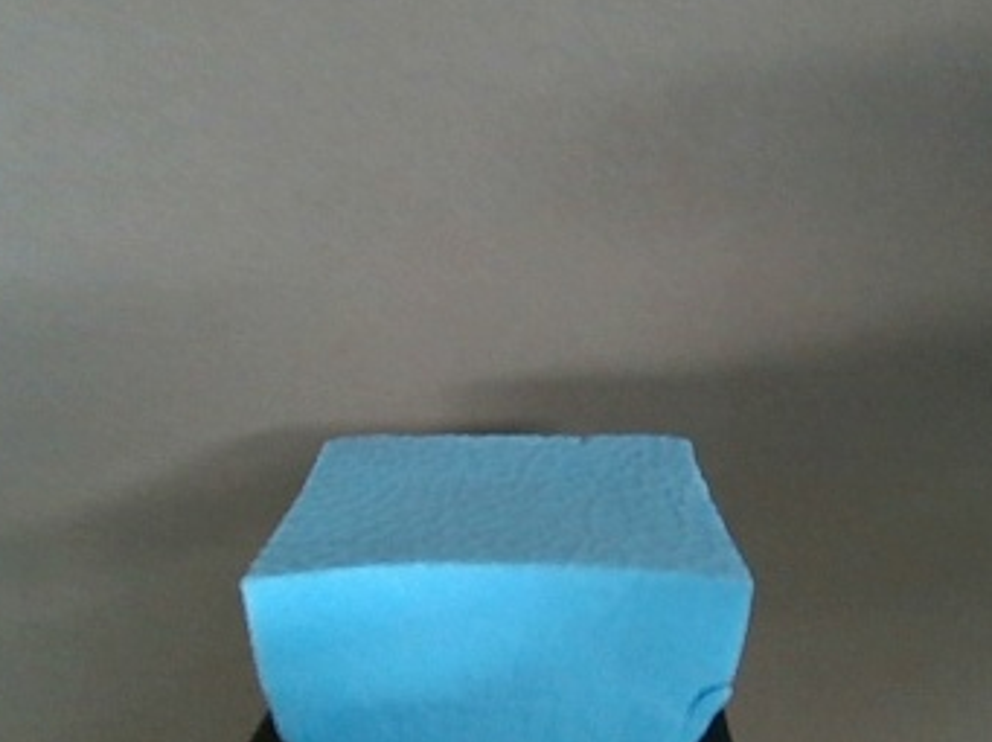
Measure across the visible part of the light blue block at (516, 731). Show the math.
Real span ≈ 5.2 cm
Endpoints: (280, 731), (702, 731)
Span in the image = 702 - 280 = 422 px
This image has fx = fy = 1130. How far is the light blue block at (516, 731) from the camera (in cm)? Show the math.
Depth = focal length · real span / span in the image = 1130 · 5.2 / 422 = 13.9 cm
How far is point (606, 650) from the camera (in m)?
0.14
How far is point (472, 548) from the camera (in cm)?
13.6
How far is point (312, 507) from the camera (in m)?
0.15
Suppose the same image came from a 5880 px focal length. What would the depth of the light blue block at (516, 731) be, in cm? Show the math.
Depth = focal length · real span / span in the image = 5880 · 5.2 / 422 = 72.5 cm
